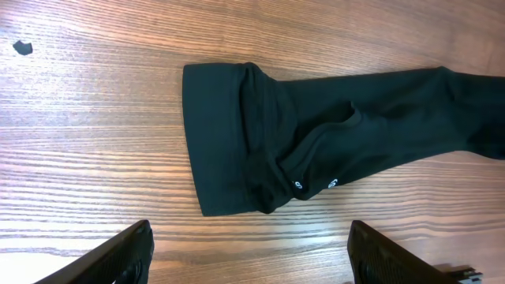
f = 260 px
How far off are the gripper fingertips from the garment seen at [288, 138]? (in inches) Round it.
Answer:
10 inches
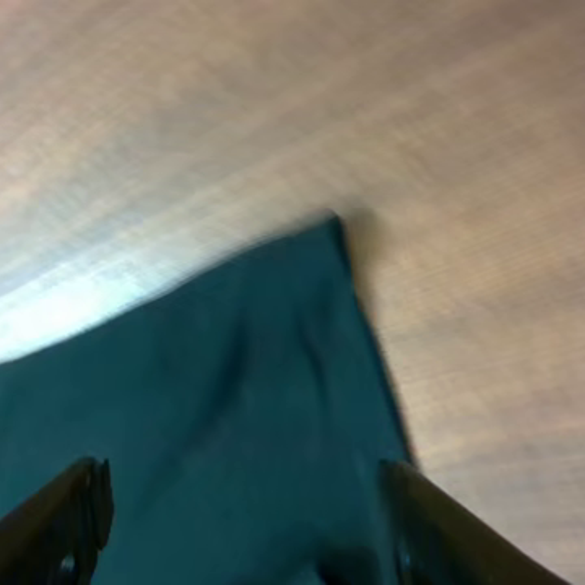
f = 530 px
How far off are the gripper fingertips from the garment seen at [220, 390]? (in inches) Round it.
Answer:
6 inches
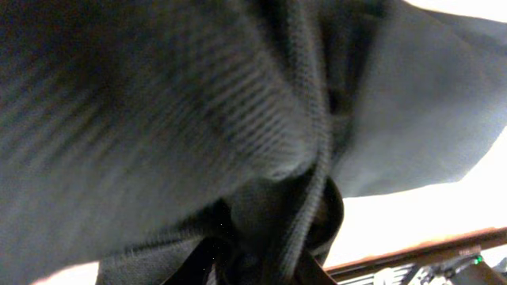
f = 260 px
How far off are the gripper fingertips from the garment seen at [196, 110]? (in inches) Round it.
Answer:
2 inches
